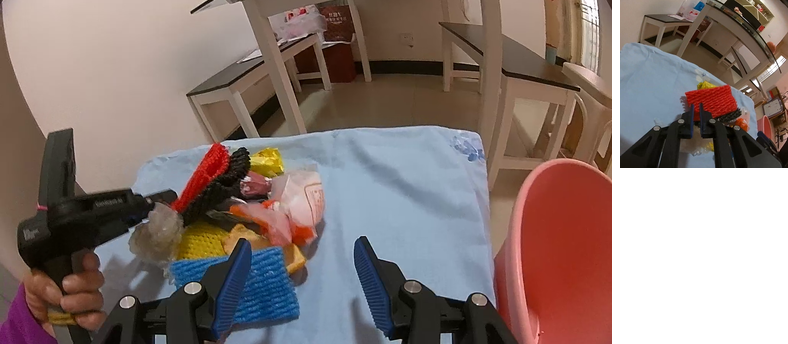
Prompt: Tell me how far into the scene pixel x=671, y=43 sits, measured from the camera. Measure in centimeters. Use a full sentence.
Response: Judging by eye, pixel x=671, y=43 is 110.1 centimeters from the camera.

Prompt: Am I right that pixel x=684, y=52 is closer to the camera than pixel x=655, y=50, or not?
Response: no

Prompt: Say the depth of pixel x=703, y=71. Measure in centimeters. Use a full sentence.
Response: Pixel x=703, y=71 is at a depth of 21.7 centimeters.

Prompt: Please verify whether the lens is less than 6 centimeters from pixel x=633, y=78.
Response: no

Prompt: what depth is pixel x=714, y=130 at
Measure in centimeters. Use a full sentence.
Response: Pixel x=714, y=130 has a depth from the camera of 6.8 centimeters.

